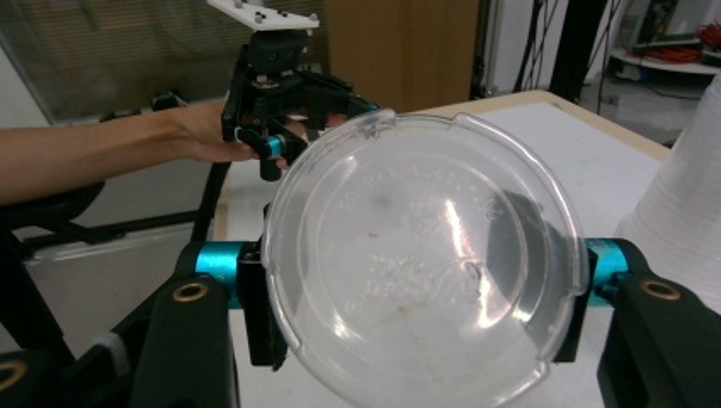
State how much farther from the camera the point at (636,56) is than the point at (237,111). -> The extra depth of the point at (636,56) over the point at (237,111) is 214.3 centimeters.
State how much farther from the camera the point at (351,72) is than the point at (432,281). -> The extra depth of the point at (351,72) over the point at (432,281) is 178.8 centimeters.
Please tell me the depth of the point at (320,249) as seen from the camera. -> The distance between the lens and the point at (320,249) is 8.3 centimeters.
